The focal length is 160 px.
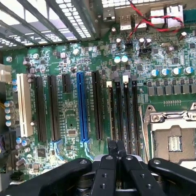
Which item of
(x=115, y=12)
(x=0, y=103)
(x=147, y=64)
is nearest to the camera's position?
(x=115, y=12)

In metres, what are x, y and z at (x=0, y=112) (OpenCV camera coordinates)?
(-0.138, 0.021, 0.229)

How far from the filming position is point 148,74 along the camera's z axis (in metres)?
0.204

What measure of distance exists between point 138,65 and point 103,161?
14.0cm

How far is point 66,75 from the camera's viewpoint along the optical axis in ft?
0.693

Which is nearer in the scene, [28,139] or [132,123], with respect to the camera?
[132,123]

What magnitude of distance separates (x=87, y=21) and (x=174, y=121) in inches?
5.93

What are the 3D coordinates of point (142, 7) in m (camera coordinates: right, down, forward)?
(0.049, -0.100, 0.175)

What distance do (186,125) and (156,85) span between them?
0.061 m

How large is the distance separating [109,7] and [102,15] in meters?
0.016

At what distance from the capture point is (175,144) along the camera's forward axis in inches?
7.79

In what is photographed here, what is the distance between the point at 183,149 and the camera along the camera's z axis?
19.6cm

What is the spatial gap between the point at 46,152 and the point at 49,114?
2.15 inches

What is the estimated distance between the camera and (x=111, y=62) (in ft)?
0.695

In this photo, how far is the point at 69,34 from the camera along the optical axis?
0.197 m

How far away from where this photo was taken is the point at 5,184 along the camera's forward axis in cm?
22.9

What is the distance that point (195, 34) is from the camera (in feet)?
0.640

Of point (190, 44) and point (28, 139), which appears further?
point (28, 139)

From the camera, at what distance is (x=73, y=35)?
7.87 inches

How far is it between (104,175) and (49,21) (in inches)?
5.87

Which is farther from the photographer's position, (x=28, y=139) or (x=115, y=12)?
(x=28, y=139)

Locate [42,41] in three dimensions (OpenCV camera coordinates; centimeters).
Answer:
(-7.3, -7.4, 21.2)

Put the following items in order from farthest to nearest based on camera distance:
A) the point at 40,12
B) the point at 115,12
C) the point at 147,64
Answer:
the point at 147,64 → the point at 115,12 → the point at 40,12
